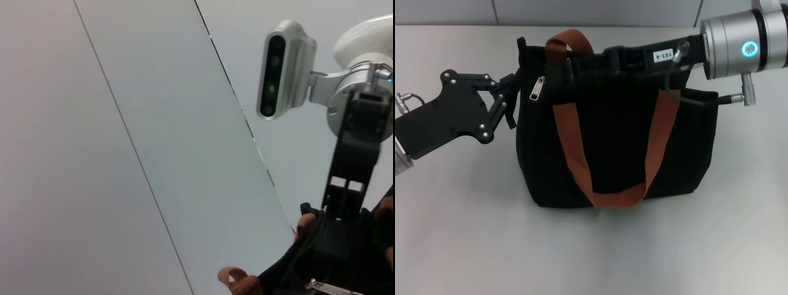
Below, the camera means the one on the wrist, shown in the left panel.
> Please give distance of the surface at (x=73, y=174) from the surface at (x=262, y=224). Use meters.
approx. 0.495 m
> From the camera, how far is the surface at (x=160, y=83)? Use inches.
approx. 30.2 in
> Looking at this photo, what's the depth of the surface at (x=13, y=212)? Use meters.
approx. 0.452 m
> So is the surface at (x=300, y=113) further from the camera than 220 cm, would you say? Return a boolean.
false
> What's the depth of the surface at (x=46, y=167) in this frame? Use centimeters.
approx. 50.5 cm
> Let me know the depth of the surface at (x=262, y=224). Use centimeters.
approx. 88.1 cm
